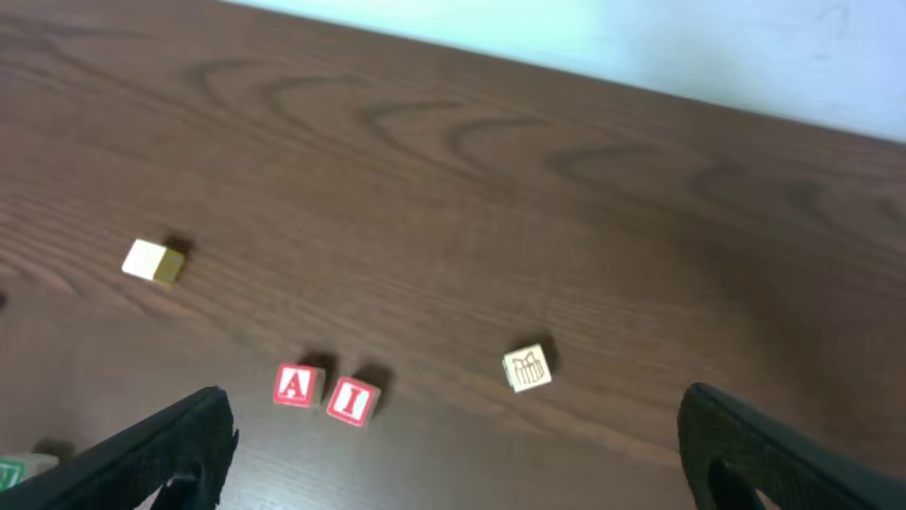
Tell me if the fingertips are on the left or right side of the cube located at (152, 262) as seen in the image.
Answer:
Right
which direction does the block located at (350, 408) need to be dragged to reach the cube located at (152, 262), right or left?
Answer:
Left
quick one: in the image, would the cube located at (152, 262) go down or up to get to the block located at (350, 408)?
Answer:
Down
